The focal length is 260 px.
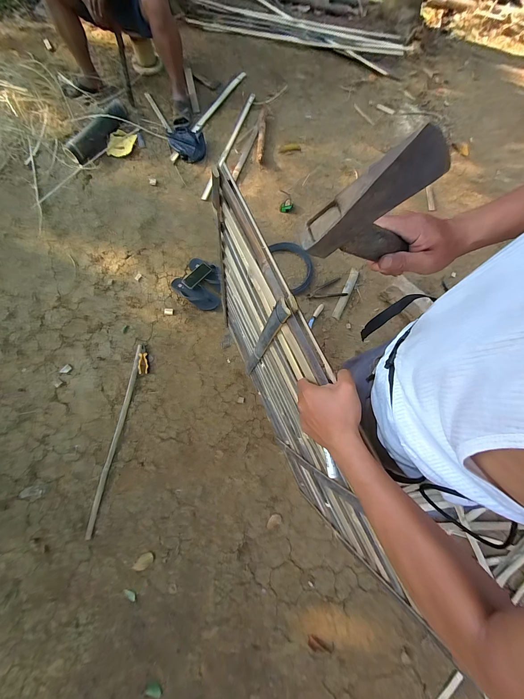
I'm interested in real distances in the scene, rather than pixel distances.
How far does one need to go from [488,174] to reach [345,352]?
1.551m

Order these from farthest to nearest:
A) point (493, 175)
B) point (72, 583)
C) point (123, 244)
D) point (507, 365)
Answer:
point (493, 175), point (123, 244), point (72, 583), point (507, 365)

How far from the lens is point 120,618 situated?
1.074 m

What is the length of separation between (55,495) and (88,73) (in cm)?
262.4

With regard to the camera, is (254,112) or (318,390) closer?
(318,390)

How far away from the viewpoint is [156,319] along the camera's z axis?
4.480ft

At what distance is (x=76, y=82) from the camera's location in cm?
173.7

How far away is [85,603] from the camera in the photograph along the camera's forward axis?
43.44 inches

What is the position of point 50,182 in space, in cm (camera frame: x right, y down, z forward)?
(-130.7, -103.3, 158.3)

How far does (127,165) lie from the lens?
1.611 meters

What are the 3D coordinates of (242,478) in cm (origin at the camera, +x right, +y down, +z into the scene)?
(-9.5, 61.5, 122.2)

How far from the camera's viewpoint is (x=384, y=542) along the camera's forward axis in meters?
0.287

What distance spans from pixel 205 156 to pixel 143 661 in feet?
8.502

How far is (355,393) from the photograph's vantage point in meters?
0.363

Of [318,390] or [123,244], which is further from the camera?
[123,244]

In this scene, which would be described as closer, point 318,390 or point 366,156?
point 318,390

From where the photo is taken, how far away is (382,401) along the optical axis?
40.0 cm

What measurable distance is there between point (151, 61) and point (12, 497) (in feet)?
9.263

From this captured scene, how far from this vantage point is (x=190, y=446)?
1253 millimetres

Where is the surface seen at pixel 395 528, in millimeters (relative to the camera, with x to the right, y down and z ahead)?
(145, 195, 278)

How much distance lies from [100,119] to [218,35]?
1149mm

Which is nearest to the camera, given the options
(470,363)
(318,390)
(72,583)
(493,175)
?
(470,363)

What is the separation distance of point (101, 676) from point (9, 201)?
242.2 cm
